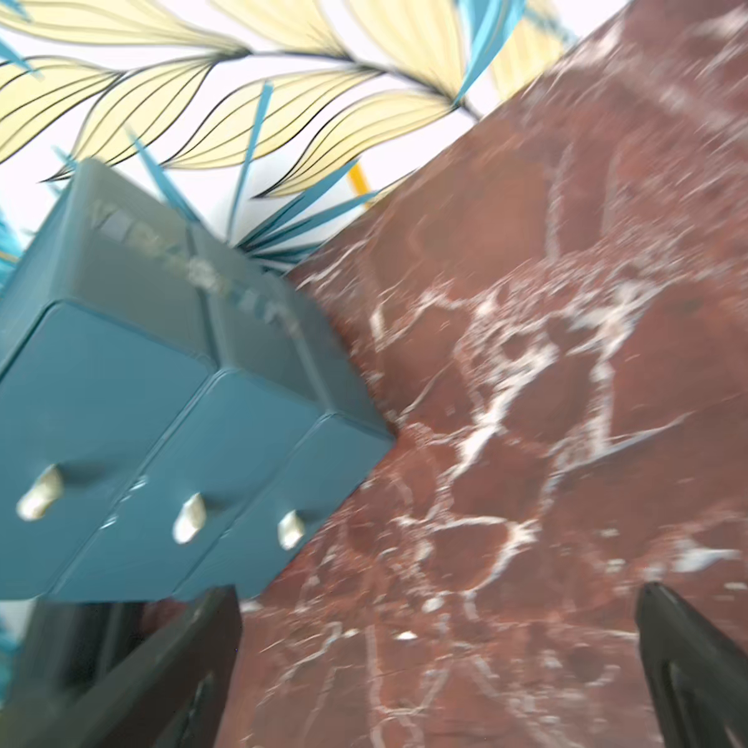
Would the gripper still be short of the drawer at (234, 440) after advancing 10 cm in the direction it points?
yes
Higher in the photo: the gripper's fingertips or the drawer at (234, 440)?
In the photo, the drawer at (234, 440) appears higher than the gripper's fingertips.
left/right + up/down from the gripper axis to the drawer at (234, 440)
The gripper should go 0.123 m to the left and 0.063 m down.
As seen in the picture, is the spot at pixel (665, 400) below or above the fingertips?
In the picture, the spot at pixel (665, 400) is above the fingertips.
